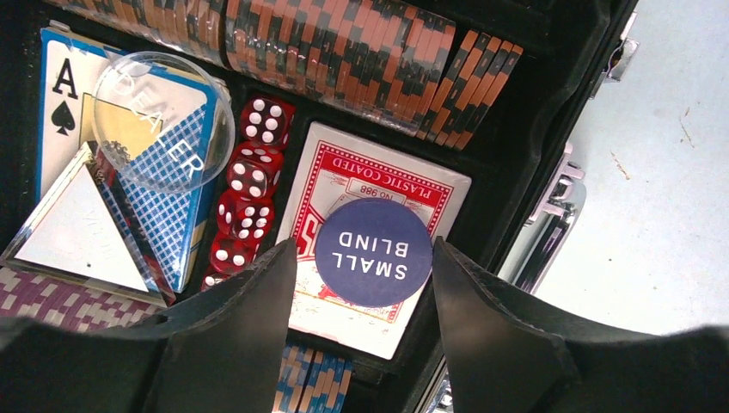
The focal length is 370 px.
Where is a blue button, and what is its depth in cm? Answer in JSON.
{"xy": [373, 252], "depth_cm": 14.1}
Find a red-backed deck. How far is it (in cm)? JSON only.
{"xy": [377, 194], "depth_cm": 14.4}
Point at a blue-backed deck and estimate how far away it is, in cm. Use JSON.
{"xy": [60, 85], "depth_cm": 13.3}
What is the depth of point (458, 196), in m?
0.143
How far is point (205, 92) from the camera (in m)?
0.131
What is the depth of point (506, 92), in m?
0.133
